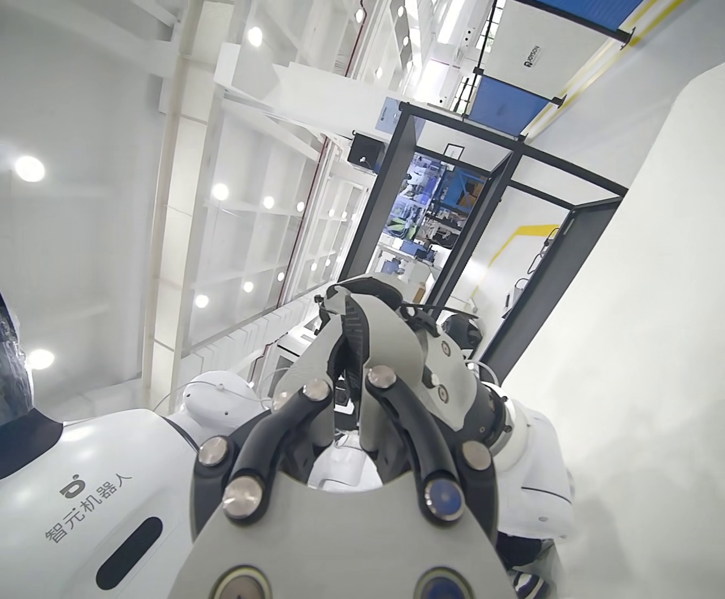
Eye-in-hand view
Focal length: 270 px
Question: Please report the distance between the lens and the point at (328, 15). Answer in a sentence.
Answer: The z-distance from the camera to the point at (328, 15) is 11.4 ft.

Question: Please compare the point at (123, 91) and the point at (308, 239) and say which is nearer to the camera. Answer in a sentence.
Answer: Of the point at (123, 91) and the point at (308, 239), the lower depth value goes to the point at (123, 91).

Question: depth of the point at (81, 292)
Answer in a sentence.
Answer: The point at (81, 292) has a depth from the camera of 7.8 ft.

Question: I wonder if the point at (528, 300) is further away from the camera than the point at (499, 112).
Answer: No

Question: Between the point at (395, 429) and the point at (123, 91), how far is it? Answer in a sentence.
Answer: Between the point at (123, 91) and the point at (395, 429), the distance is 11.2 ft.

Question: What's the 3D distance the point at (499, 112) to the point at (528, 300)? Answer in a sentence.
Answer: The vector from the point at (499, 112) to the point at (528, 300) has a length of 10.2 ft.

